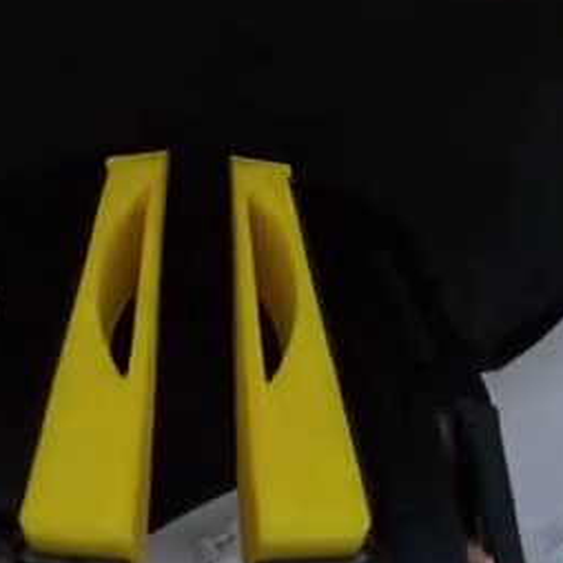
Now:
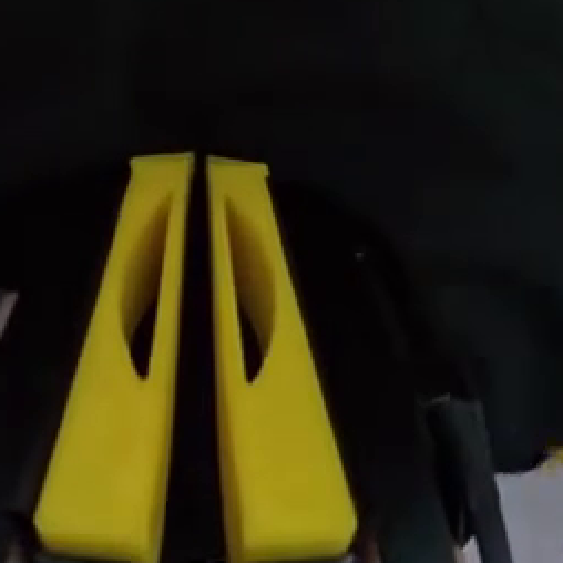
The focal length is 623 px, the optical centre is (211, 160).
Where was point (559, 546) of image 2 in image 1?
out of view
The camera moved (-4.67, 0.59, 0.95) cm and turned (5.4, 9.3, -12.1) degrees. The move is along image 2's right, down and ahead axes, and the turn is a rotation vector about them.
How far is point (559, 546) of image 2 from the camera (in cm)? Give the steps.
Same point in image 1: out of view, so can't triangulate
Estimated depth ~ 20.3 cm
